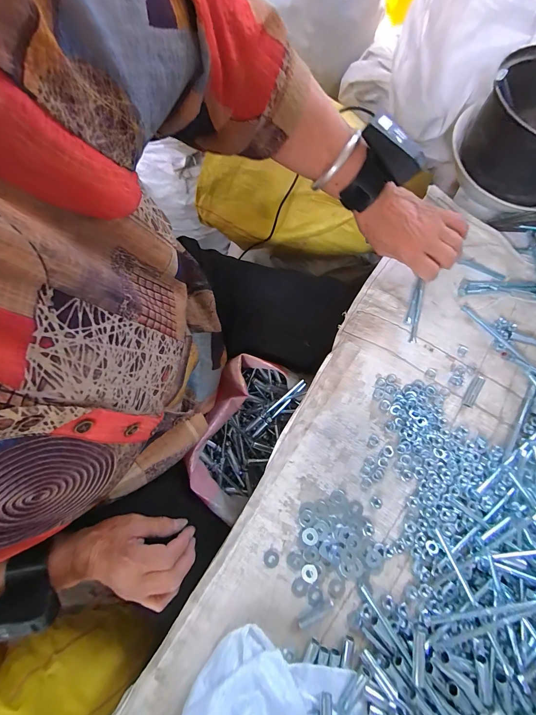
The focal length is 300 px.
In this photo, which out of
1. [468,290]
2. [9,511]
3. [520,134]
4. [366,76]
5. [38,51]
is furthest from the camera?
[366,76]

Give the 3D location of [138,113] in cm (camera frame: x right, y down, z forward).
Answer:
(-8.7, -16.7, 20.9)

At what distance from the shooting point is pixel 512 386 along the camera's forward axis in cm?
38.6

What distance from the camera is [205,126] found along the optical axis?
0.30 m

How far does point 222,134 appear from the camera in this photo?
0.30 meters

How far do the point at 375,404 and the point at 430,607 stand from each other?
0.738 ft

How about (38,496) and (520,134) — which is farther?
(520,134)

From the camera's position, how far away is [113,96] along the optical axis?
0.629 ft

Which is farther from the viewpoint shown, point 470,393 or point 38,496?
point 470,393

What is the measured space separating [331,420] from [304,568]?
0.17 m

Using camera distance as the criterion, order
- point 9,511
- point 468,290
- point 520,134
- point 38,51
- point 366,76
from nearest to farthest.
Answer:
point 38,51, point 9,511, point 520,134, point 468,290, point 366,76

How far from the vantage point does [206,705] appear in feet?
0.90

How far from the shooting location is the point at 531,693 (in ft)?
0.96

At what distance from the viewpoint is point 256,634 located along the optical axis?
1.043 ft

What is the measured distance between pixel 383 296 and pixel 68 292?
352mm

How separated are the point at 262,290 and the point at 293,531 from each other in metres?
0.35

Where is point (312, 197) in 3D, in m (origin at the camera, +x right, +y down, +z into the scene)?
(0.075, -0.264, 0.493)

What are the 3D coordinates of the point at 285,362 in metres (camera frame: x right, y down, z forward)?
(0.032, 0.007, 0.492)

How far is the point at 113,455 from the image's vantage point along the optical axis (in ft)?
0.88

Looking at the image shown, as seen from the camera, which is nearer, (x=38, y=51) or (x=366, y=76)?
(x=38, y=51)

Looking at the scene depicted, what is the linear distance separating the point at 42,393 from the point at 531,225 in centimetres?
61.4

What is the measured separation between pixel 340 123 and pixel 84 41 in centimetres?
22.5

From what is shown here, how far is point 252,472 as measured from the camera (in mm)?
504
